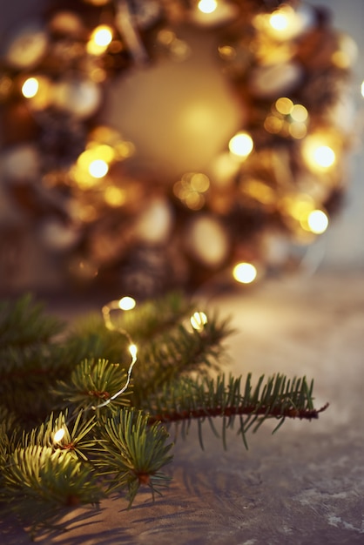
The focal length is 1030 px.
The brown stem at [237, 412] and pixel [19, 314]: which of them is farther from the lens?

The more distant is pixel [19, 314].

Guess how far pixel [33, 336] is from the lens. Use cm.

The depth is 63.8 cm.

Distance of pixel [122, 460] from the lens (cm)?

Somewhere near 53.2 cm.

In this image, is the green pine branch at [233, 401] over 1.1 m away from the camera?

no

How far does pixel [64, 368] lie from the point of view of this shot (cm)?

61.1 cm.

